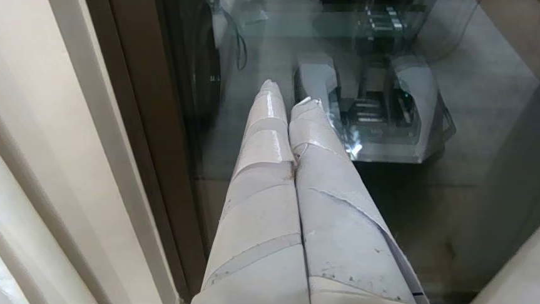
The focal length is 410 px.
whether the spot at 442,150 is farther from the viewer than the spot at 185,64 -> Yes.
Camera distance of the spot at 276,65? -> Around 68.3 centimeters.
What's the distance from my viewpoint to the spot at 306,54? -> Around 67.1 centimeters.
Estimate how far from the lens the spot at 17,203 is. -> Around 61.0 centimeters.
